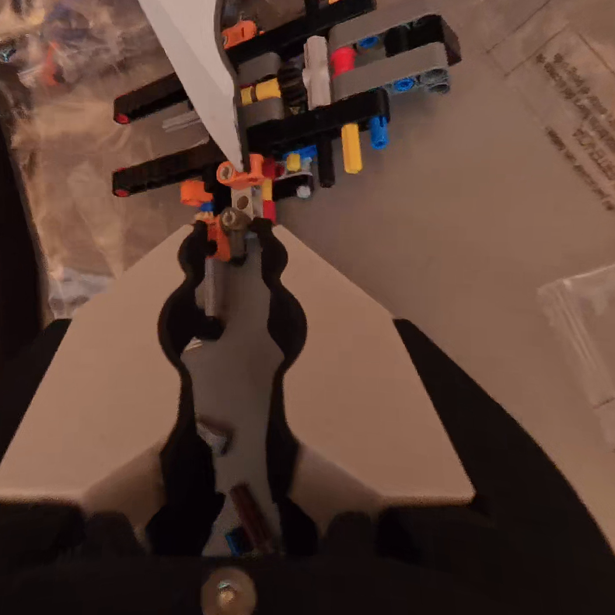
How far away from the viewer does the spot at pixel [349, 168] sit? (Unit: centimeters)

14 cm

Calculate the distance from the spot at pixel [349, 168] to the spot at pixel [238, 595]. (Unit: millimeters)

112 mm

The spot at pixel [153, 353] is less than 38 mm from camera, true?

No

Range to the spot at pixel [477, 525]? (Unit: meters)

0.07 m

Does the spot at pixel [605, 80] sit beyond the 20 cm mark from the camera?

No

